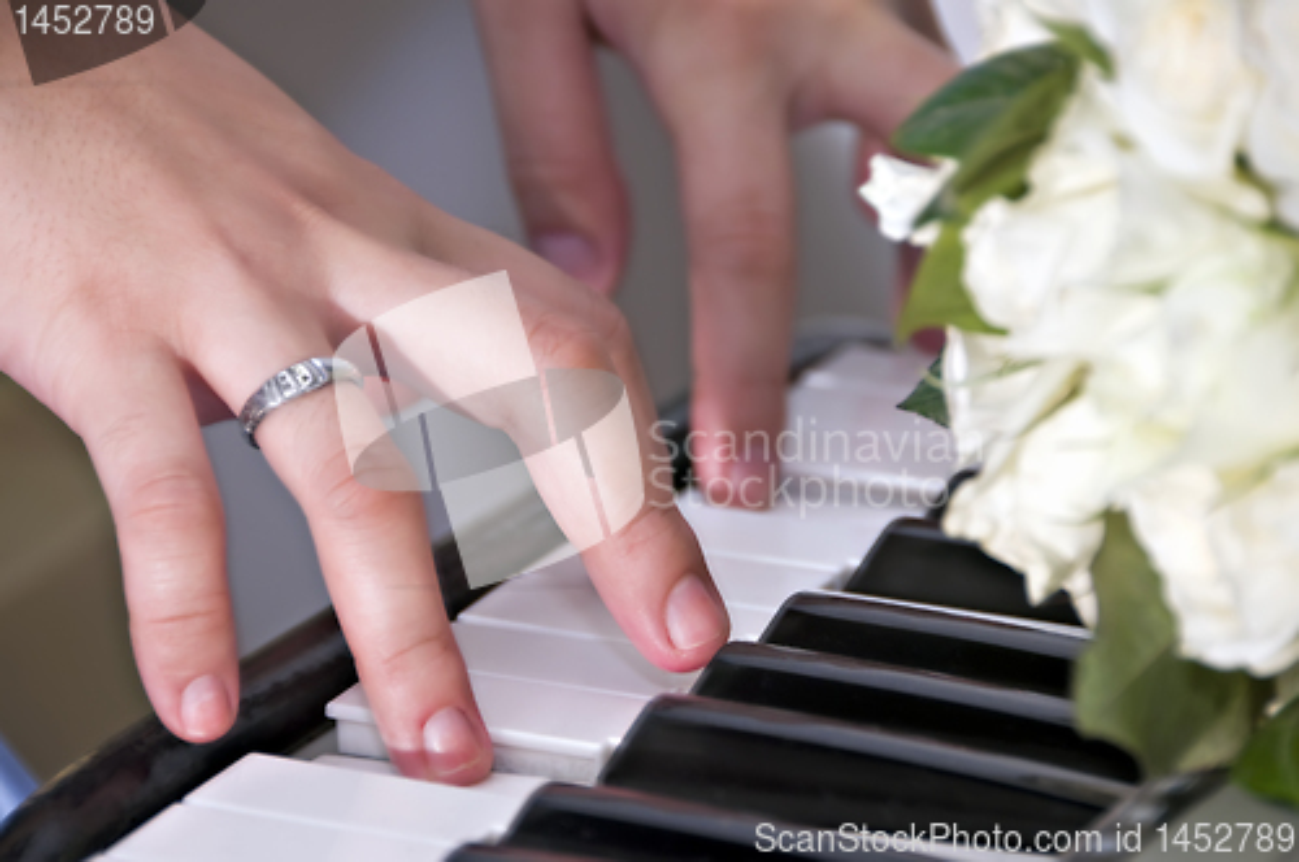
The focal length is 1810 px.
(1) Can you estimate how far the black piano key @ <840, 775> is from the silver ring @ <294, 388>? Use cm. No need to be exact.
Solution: 12
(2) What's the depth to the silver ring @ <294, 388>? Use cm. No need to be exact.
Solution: 32
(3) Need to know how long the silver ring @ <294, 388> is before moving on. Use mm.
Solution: 22
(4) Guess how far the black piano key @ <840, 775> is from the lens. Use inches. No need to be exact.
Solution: 11
